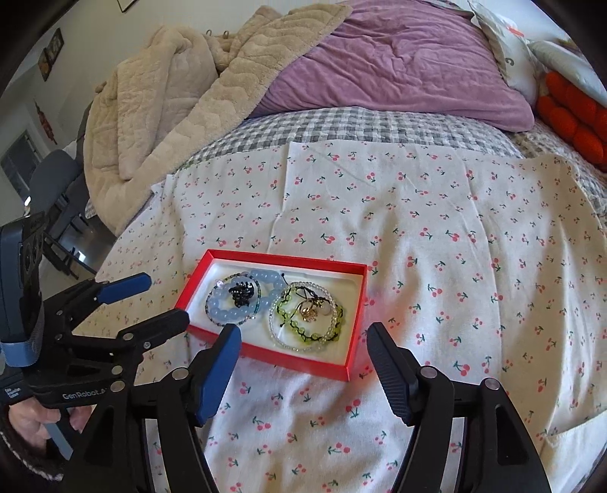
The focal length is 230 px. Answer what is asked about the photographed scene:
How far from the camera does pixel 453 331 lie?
0.617 ft

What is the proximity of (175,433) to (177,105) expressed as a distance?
0.888 m

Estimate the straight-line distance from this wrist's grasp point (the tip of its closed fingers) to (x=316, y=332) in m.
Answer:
0.065

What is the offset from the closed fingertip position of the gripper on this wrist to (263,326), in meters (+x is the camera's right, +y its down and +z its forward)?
(-0.038, 0.017, 0.073)

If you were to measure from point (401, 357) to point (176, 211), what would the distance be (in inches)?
17.10

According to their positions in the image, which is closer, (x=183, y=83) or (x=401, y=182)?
(x=401, y=182)

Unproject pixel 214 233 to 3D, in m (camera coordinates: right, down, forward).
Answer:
(-0.135, -0.050, 0.333)

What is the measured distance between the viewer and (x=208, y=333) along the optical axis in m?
0.195

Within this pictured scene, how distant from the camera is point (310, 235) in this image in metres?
0.292

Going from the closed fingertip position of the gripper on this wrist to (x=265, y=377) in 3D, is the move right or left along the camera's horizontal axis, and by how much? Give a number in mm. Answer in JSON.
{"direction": "left", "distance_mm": 38}

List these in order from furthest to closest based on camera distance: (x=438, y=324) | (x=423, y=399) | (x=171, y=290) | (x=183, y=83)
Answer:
(x=183, y=83)
(x=171, y=290)
(x=438, y=324)
(x=423, y=399)

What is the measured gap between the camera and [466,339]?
178 mm

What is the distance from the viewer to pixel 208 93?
1.650ft

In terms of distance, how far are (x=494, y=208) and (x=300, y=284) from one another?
284 millimetres

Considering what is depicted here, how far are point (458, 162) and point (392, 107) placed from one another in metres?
0.260

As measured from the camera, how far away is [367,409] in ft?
0.538

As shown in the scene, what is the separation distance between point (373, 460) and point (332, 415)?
57 millimetres

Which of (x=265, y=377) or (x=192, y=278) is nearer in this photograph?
(x=265, y=377)

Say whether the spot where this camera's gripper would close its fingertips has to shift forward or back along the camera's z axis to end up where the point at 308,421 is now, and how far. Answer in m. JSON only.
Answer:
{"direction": "forward", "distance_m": 0.047}

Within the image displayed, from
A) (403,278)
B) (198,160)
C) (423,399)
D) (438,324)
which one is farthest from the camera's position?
(198,160)

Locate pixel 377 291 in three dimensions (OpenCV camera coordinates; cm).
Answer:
(7.7, 2.6, 23.6)

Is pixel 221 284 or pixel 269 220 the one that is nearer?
pixel 221 284

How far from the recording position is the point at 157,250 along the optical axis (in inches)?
14.10

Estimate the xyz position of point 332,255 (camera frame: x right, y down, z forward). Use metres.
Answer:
(0.033, -0.013, 0.272)

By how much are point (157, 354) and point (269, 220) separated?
0.786ft

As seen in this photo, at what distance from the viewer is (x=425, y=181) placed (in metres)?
0.290

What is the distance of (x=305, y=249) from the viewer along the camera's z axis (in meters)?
0.284
